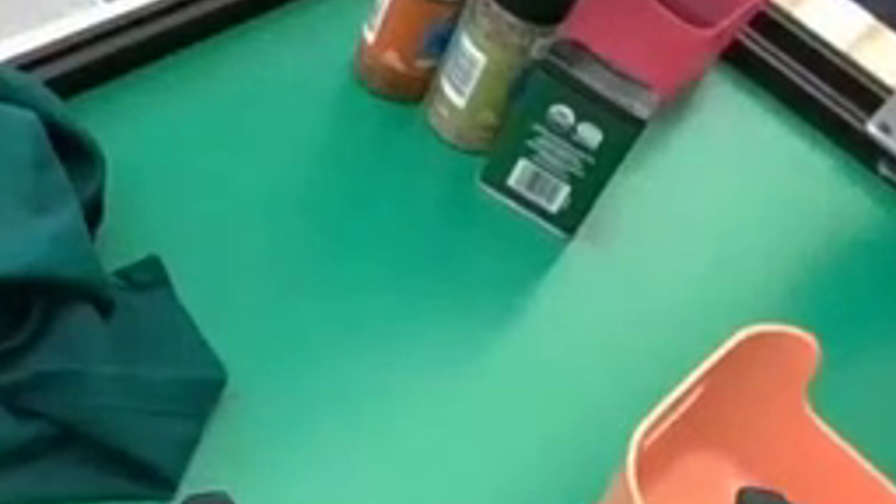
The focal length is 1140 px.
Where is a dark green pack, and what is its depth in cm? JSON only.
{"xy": [582, 106], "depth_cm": 54.3}
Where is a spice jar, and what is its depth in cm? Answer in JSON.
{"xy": [519, 8], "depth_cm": 55.0}
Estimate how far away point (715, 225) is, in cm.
64.3
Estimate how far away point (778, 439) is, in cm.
50.4
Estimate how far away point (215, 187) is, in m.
0.536
